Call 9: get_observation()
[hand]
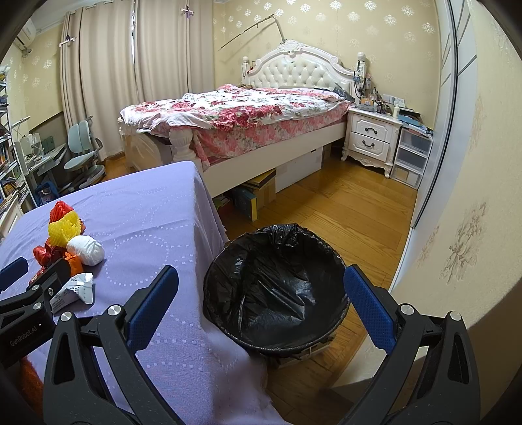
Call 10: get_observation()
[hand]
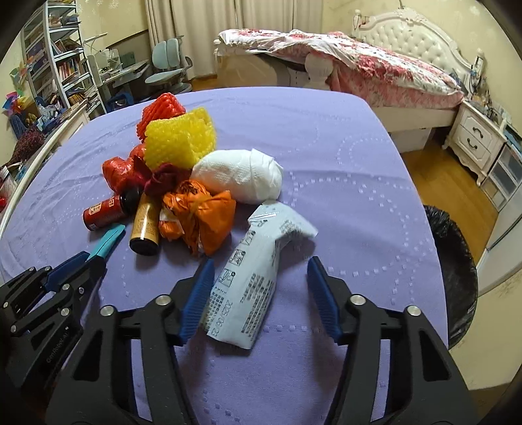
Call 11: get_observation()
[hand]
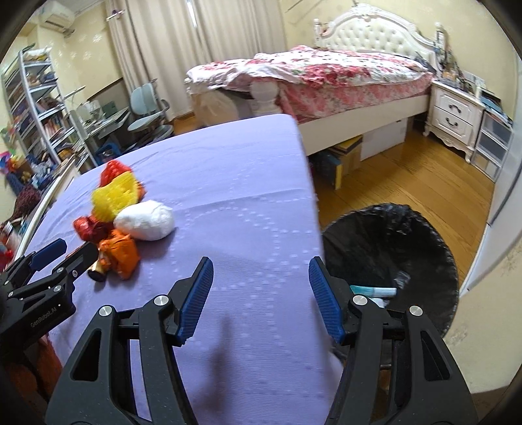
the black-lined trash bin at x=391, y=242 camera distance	0.32m
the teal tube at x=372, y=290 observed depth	0.31m
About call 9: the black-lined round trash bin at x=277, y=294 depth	0.41m
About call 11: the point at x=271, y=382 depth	0.09m
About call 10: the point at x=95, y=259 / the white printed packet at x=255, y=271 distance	0.13m
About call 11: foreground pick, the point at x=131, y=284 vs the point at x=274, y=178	the point at x=131, y=284
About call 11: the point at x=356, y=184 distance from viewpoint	1.03m
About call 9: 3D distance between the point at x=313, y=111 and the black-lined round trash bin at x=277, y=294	1.24m
